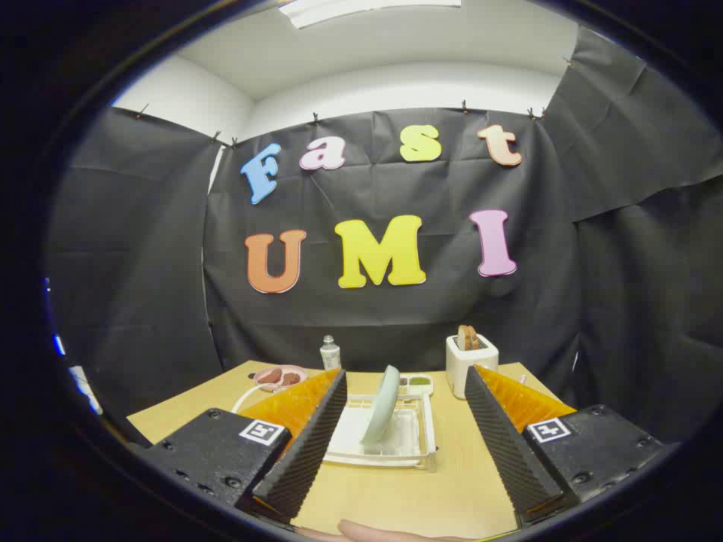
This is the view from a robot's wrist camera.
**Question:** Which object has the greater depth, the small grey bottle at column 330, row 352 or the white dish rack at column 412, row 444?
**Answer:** The small grey bottle.

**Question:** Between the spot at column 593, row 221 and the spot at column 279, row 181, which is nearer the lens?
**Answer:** The spot at column 593, row 221.

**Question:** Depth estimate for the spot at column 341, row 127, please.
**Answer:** 100.6 centimeters.

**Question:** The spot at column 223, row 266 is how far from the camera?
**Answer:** 107.3 centimeters.

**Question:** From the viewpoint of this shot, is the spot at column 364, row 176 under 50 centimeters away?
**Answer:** No.

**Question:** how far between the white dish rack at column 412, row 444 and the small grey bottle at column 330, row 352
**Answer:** 39.8 centimeters.

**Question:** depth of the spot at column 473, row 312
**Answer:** 85.6 centimeters.

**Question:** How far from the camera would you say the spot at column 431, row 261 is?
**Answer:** 89.8 centimeters.

